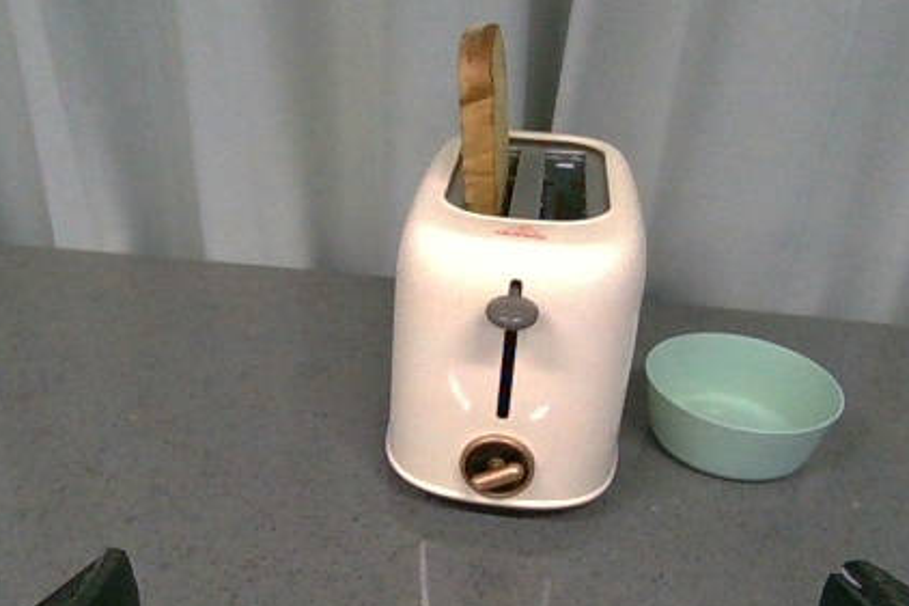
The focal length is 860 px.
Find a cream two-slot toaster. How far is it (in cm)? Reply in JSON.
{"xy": [518, 305], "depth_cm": 39.0}
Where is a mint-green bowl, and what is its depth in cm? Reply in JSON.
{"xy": [744, 408], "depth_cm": 58.2}
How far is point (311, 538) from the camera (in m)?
0.468
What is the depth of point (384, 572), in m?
0.446
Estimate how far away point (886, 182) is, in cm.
65.7
